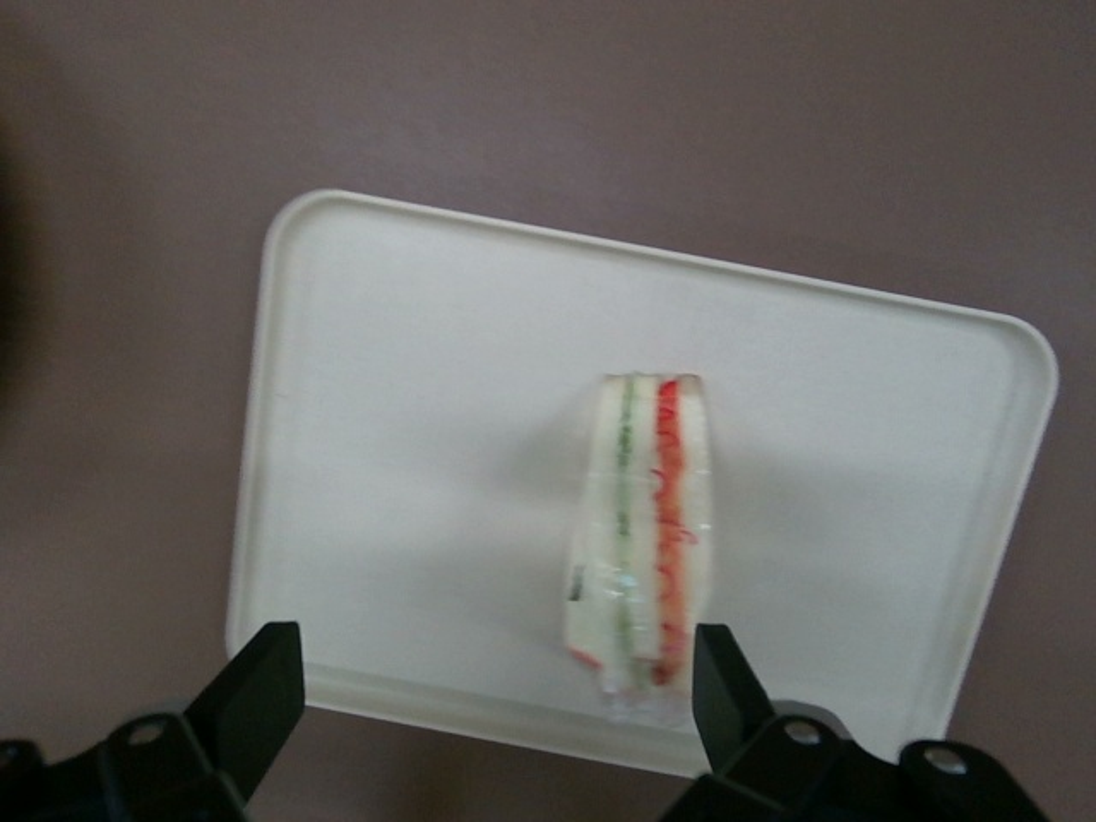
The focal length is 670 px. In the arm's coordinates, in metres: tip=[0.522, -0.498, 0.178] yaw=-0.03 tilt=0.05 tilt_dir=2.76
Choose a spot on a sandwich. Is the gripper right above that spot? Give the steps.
Sandwich: pixel (648, 531)
Where the gripper would land: (542, 471)
Gap right in the picture ≈ 0.051 m
Gap up in the picture ≈ -0.024 m
Picture right, in the arm's axes = (cos(yaw), sin(yaw)) = (cos(-0.03), sin(-0.03)) = (1.000, -0.030)
Picture up, in the arm's axes = (-sin(yaw), cos(yaw)) = (0.030, 1.000)
Move = gap right × picture right + gap up × picture up = 0.051 × (1.000, -0.030) + (-0.024) × (0.030, 1.000) = (0.050, -0.026) m
New position = tip + move = (0.522, -0.498) + (0.050, -0.026) = (0.572, -0.524) m
Length of the move = √(0.050² + (-0.026)²) = 0.056 m
Lined up (within 0.02 m)? 0.056 ≥ 0.02, so no
